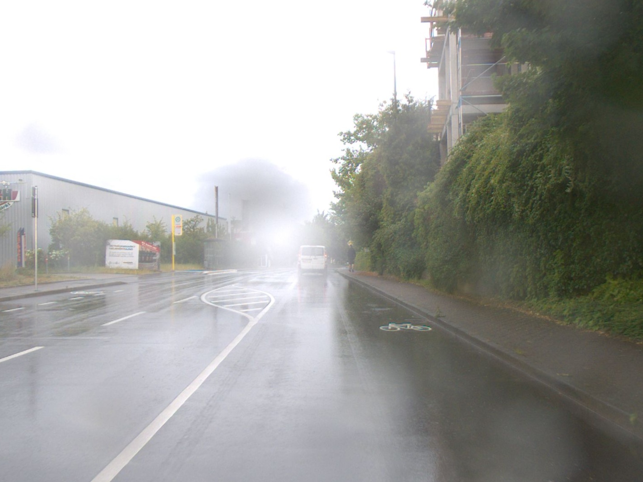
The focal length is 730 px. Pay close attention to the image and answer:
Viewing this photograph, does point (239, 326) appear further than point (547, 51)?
Yes

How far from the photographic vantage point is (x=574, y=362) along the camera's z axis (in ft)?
28.6

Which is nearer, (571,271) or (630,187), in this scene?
(630,187)

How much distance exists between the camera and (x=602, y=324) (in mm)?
11544

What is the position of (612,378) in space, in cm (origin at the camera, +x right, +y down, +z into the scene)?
(308, 139, 758)

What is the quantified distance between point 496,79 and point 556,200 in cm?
355

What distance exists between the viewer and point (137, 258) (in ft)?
155

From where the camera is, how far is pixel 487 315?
1446 centimetres

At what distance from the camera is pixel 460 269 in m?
20.9

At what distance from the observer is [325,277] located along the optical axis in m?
44.6

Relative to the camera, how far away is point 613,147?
37.7 feet

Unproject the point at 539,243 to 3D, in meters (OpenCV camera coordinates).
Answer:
(4.48, 0.04, 14.76)

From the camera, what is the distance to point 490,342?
11.0m

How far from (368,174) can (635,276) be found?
29549 millimetres

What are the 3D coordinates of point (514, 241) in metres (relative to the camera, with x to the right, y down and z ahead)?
(4.39, 0.01, 16.43)

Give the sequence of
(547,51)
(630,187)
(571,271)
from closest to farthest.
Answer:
(547,51) → (630,187) → (571,271)

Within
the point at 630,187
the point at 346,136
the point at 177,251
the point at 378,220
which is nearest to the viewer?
the point at 630,187

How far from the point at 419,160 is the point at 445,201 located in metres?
11.8

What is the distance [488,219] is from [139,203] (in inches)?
1934

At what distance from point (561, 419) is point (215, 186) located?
60.0 metres

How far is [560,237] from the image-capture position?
13.8 metres

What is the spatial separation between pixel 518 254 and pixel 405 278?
13.9 meters

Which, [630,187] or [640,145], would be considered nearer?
[640,145]
